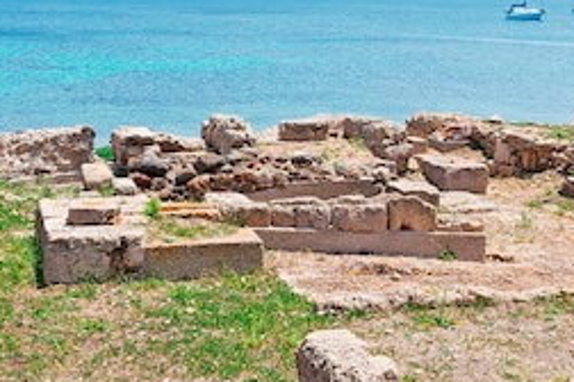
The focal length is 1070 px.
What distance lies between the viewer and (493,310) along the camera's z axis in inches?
449

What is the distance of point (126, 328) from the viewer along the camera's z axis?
10428 millimetres

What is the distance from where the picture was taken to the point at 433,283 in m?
12.4

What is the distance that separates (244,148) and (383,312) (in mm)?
10187

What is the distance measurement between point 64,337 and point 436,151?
48.0 ft

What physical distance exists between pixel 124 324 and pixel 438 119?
16.1m

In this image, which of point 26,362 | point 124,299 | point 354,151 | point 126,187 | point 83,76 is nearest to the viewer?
point 26,362

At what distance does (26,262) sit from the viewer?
12861 mm

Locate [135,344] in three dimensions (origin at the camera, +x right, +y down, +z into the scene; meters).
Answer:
(-1.41, 1.43, 9.91)

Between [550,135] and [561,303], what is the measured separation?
452 inches

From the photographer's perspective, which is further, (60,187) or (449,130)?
(449,130)

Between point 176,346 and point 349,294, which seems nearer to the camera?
point 176,346

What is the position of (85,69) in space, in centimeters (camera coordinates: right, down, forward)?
(-1460, -882, 7607)

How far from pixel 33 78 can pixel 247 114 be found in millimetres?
21692

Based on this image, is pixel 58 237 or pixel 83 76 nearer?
pixel 58 237

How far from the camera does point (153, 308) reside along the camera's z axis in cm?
1111

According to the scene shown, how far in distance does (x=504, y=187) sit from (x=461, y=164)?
1107 mm

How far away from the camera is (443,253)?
1493 cm

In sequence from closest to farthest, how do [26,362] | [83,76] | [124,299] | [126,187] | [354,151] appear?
[26,362] < [124,299] < [126,187] < [354,151] < [83,76]

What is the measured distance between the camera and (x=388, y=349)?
990 centimetres

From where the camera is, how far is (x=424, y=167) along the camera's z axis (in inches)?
820

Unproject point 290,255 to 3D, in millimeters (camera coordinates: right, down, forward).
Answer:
(32, 861, 14367)

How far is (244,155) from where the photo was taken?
762 inches
